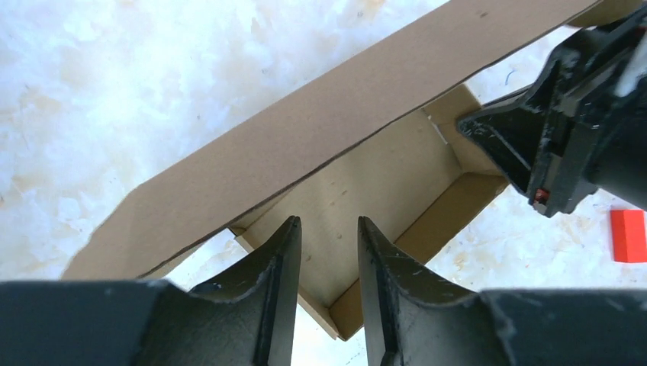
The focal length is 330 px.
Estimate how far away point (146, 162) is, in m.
0.24
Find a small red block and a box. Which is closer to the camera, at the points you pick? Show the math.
Small red block: pixel (627, 219), depth ≈ 31.2 cm
Box: pixel (365, 174), depth ≈ 26.7 cm
Depths: 26.7 < 31.2
Answer: box
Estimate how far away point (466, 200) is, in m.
0.26
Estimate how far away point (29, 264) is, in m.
0.22
